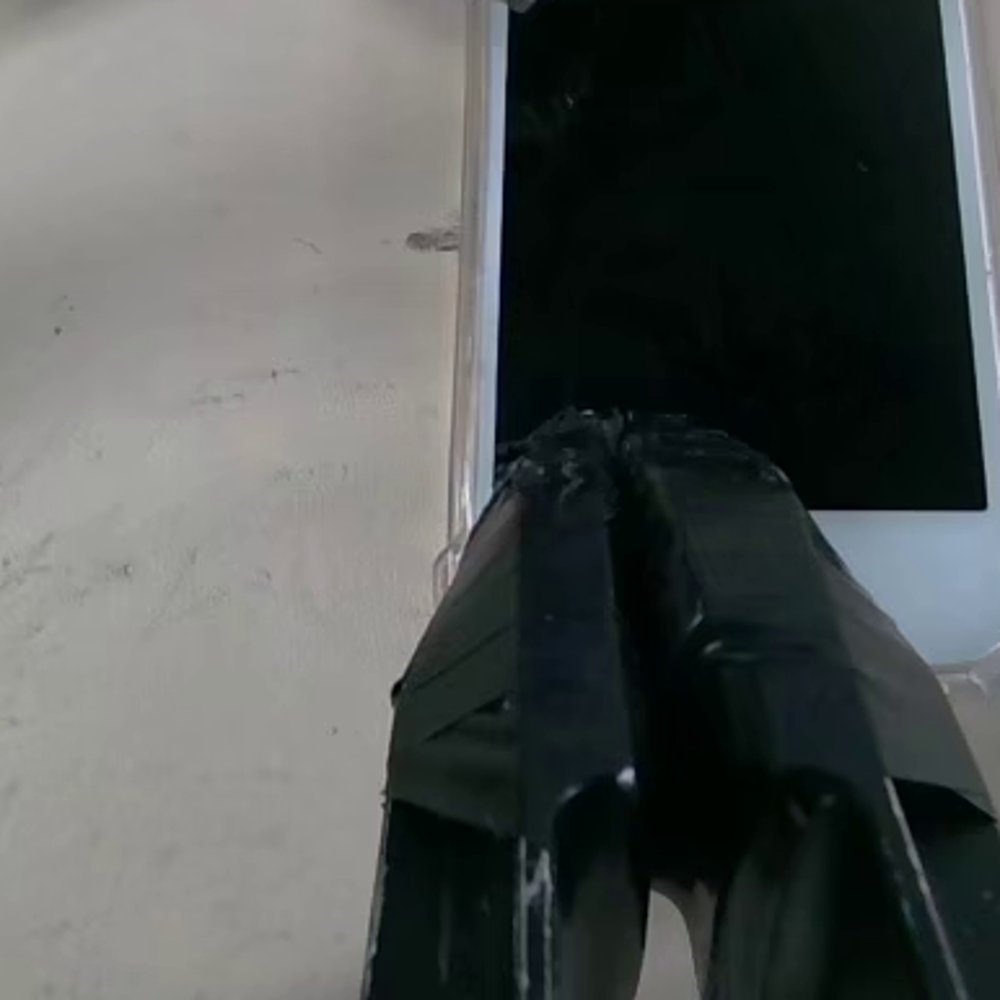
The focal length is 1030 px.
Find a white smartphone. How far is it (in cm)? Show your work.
Pixel: (731, 185)
Endpoints: (465, 217), (993, 217)
Size in pixels = 993 - 465 = 528 px
Physical size ≈ 6.4 cm
Distance = focal length * physical size / size in pixels = 1030 * 6.4 / 528 = 12.5 cm
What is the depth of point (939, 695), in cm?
6.3
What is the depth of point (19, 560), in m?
0.12
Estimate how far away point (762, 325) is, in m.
0.12
